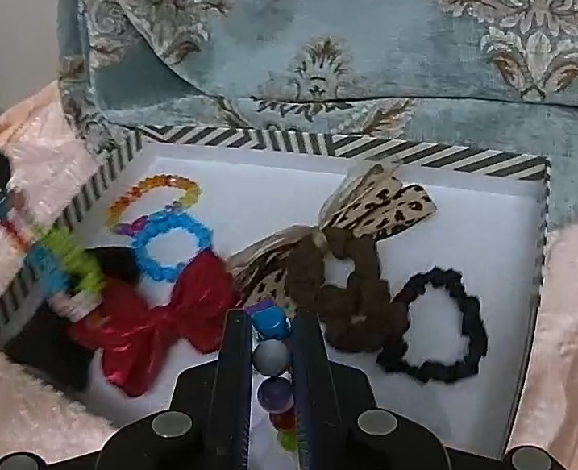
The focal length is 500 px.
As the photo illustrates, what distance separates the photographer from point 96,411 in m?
0.27

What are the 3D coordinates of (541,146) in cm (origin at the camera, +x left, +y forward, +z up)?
(-17.8, 31.3, 5.9)

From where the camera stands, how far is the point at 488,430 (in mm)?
215

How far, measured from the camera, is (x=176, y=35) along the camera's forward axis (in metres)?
0.43

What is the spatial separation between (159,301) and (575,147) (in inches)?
12.03

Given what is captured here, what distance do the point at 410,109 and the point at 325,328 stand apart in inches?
7.13

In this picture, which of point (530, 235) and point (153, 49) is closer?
point (530, 235)

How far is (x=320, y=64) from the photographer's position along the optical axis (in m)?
0.39

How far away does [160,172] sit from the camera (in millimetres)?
421

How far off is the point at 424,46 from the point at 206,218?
0.20 meters

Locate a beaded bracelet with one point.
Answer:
(276, 375)

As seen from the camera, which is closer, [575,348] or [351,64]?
[575,348]

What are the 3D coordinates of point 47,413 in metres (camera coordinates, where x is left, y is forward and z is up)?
(0.154, 0.282, -0.119)

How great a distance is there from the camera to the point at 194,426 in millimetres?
76

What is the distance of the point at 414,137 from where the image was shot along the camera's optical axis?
344 millimetres

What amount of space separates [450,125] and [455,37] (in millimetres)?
64

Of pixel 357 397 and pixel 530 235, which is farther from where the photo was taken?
pixel 530 235

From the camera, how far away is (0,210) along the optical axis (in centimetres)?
20.0
